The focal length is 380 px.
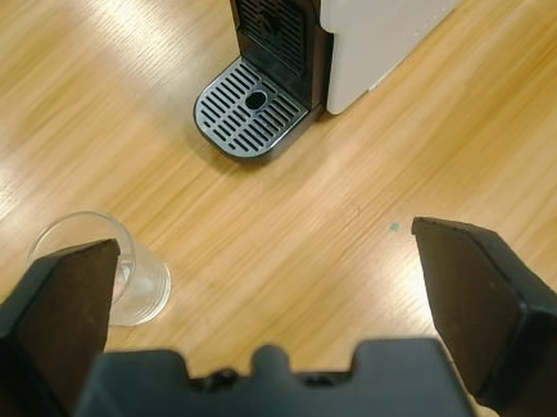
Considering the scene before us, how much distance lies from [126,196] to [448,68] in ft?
1.035

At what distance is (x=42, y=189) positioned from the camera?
35.3cm

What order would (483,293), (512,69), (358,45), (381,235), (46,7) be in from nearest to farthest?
(483,293) → (358,45) → (381,235) → (512,69) → (46,7)

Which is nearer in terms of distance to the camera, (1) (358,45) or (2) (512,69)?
(1) (358,45)

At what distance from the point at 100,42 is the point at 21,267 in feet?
0.779

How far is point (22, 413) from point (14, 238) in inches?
12.69

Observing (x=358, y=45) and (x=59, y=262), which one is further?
(x=358, y=45)

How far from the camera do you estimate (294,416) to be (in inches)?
1.76

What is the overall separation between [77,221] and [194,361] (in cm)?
13.7

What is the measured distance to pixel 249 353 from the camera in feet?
0.948

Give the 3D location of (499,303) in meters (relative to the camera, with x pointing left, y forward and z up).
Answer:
(-0.046, 0.079, -0.020)

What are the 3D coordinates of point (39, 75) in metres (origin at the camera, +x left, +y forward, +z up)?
(0.241, 0.400, 0.133)

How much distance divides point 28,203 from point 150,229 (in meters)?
0.120

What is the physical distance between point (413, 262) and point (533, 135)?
15.5 cm

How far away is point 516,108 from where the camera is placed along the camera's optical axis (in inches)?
14.02

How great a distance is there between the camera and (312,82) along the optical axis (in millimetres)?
309

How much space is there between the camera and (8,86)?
0.398 m

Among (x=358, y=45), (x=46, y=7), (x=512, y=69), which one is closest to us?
(x=358, y=45)

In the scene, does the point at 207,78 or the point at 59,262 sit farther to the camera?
the point at 207,78

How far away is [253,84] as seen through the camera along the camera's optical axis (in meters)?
0.350

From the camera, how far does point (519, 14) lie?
1.289 feet

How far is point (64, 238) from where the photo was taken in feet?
0.843

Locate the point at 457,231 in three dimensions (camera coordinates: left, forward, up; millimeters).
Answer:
(-45, 98, -6)
